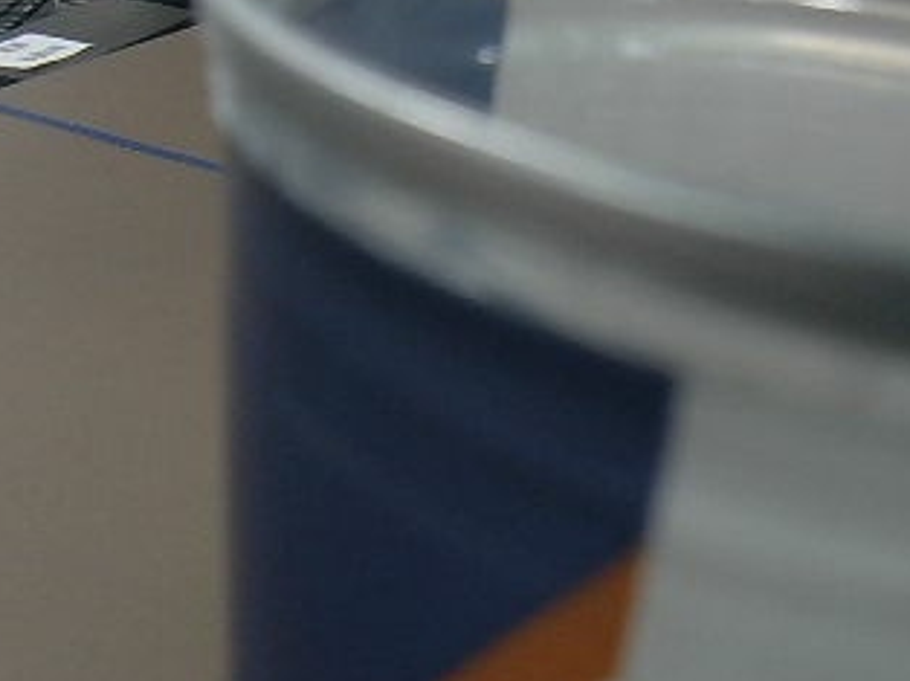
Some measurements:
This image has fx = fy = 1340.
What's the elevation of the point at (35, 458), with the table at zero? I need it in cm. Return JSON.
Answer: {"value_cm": 0.0}
